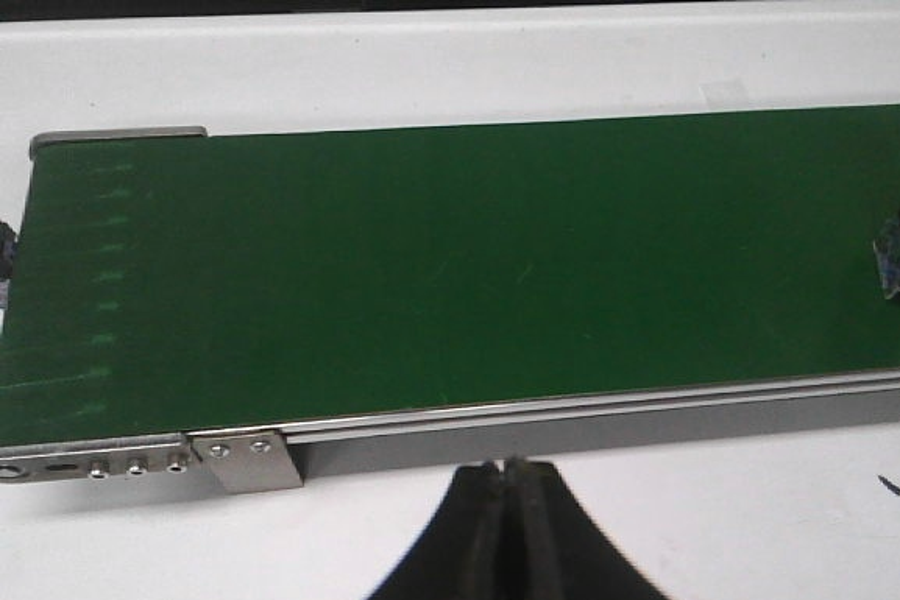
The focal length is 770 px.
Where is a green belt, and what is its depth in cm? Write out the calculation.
Location: (468, 267)
Edge pixels: (12, 295), (873, 238)
Size in the image = √((873 - 12)² + (295 - 238)²) = 863 px
True size ≈ 38.0 cm
Depth = focal length × true size / size in the image = 770 × 38.0 / 863 = 33.9 cm
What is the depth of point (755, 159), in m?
0.384
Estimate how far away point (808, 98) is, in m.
0.500
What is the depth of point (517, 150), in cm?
37.6
